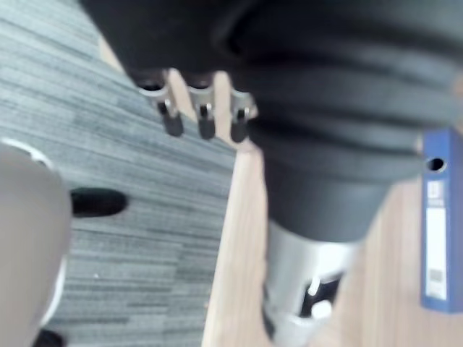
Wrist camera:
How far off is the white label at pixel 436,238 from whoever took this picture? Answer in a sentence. Seen from the camera, the white label at pixel 436,238 lies at a depth of 13.0 in.
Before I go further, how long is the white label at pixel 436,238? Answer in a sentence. Lengthwise, the white label at pixel 436,238 comes in at around 5.2 in.
